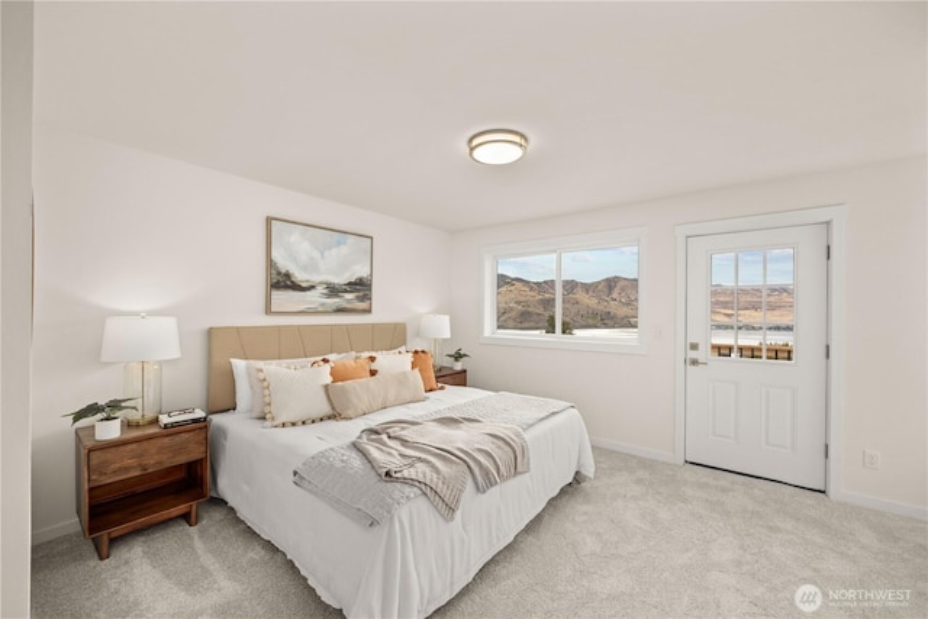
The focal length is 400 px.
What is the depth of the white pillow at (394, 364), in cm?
328.9
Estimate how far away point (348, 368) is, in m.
3.00
